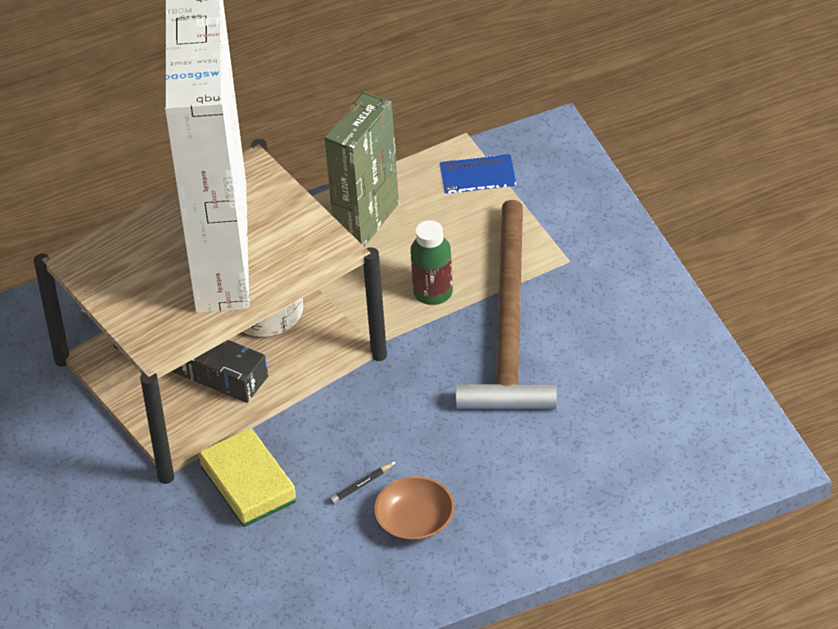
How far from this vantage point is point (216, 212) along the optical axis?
9.809 ft

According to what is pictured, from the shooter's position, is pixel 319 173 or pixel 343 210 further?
pixel 319 173

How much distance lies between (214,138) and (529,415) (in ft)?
1.714

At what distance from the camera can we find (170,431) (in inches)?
125.79

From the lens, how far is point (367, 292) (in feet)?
10.446

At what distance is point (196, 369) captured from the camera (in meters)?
3.223

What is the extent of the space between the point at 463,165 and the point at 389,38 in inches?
49.29

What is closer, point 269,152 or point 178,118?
point 178,118

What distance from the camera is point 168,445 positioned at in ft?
10.235

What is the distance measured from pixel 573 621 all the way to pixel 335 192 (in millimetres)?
837

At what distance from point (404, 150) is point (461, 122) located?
0.107m

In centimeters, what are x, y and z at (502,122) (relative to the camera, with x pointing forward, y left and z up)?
(454.1, -13.1, 30.0)

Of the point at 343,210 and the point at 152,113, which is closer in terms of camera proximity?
the point at 343,210

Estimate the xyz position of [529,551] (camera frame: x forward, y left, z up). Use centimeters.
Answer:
(307.3, -11.6, -25.1)

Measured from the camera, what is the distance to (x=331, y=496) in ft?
10.253

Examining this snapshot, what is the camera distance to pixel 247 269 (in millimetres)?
3124

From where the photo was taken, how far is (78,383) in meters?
3.262
